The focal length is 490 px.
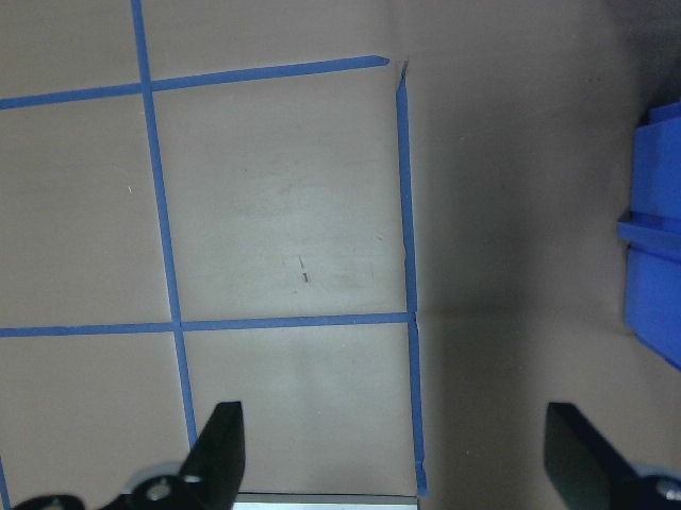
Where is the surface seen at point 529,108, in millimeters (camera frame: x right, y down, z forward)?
(161, -128, 430)

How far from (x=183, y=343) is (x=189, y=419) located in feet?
0.275

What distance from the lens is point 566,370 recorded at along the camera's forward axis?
1.518 ft

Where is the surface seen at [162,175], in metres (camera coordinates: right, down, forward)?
(-0.179, -0.078, 0.482)

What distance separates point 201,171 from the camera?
476 millimetres

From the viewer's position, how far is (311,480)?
51.6 centimetres

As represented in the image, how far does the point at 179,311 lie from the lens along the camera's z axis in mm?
504

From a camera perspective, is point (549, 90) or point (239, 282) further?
point (239, 282)

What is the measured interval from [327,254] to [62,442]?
14.67 inches

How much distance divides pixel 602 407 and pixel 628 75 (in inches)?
11.80

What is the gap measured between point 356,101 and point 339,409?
301 millimetres

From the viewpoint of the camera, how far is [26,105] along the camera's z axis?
19.20 inches

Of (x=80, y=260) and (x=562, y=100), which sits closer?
(x=562, y=100)

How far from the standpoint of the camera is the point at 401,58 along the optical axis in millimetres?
436

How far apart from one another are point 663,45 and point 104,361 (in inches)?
23.90

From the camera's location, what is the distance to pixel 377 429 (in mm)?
497

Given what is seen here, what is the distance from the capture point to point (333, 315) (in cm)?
48.3

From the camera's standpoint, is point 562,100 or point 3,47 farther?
point 3,47

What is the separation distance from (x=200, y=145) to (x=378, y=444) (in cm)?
34.6

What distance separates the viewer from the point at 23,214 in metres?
0.508

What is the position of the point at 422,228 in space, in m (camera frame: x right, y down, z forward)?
(0.073, -0.025, 0.458)
